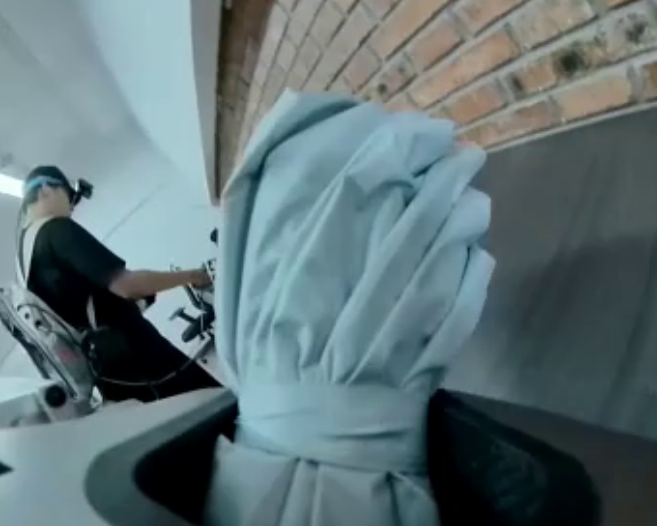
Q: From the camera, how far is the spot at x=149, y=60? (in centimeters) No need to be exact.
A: From where the picture was taken, the spot at x=149, y=60 is about 106 cm away.
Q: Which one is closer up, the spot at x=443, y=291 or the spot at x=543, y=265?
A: In this photo, of the spot at x=443, y=291 and the spot at x=543, y=265, the one closer to the camera is the spot at x=443, y=291.
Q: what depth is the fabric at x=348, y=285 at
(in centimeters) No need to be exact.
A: In this image, the depth of the fabric at x=348, y=285 is roughly 8 cm.
